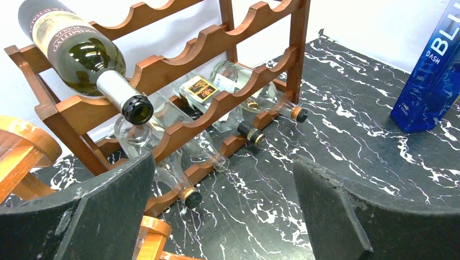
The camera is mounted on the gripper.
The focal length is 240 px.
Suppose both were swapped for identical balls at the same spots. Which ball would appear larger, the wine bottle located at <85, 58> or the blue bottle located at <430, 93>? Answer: the wine bottle
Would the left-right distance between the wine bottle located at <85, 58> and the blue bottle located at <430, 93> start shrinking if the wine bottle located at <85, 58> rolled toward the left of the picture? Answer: no
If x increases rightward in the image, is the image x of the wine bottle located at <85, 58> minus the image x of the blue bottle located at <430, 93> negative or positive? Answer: negative
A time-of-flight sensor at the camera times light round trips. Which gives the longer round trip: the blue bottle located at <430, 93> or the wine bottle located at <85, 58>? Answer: the blue bottle
